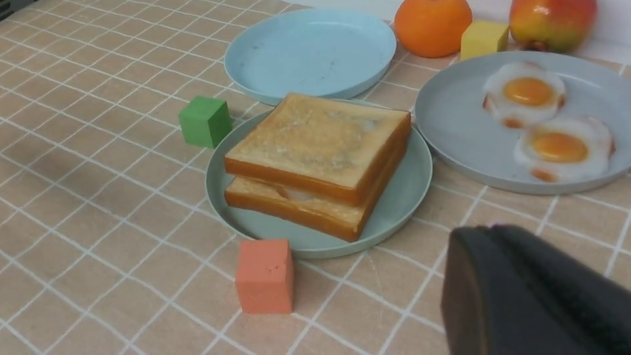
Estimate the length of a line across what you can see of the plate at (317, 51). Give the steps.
Real span ≈ 18.5 cm
Edges: (224, 63), (395, 47)
Span in pixels = √((395 − 224)² + (63 − 47)²) = 172 px
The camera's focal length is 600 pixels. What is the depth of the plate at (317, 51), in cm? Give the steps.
Depth = focal length × real span / span in pixels = 600 × 18.5 / 172 = 64.5 cm
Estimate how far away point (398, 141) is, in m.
0.494
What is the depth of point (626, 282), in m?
0.390
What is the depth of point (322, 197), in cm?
45.3
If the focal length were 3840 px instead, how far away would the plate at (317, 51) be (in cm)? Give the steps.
Depth = focal length × real span / span in pixels = 3840 × 18.5 / 172 = 413.0 cm
